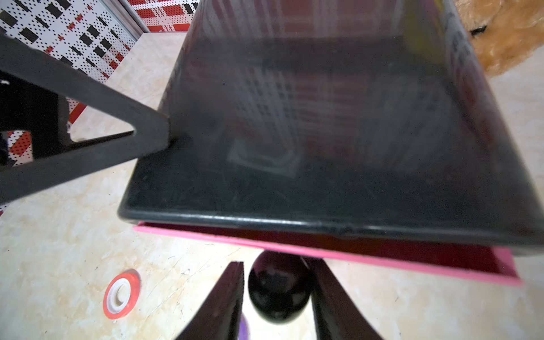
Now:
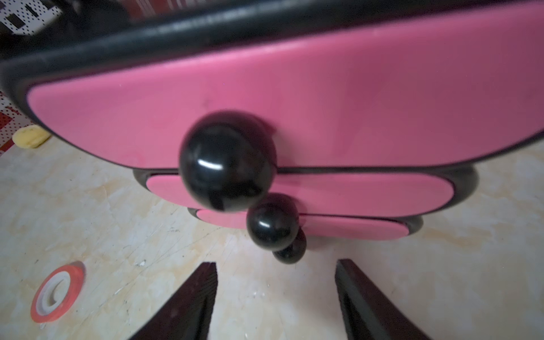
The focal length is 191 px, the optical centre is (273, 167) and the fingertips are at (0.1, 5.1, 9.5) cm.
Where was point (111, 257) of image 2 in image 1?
[159, 266]
